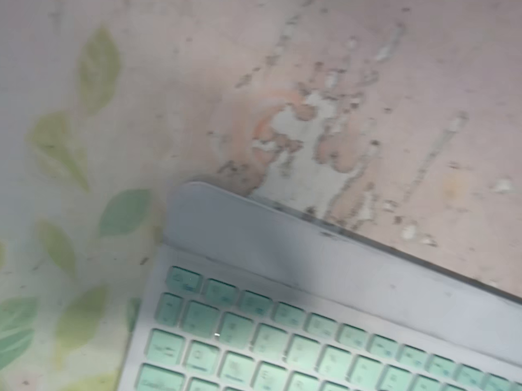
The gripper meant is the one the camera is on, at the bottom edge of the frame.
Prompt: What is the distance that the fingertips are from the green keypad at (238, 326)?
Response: Around 39 mm to the green keypad at (238, 326).

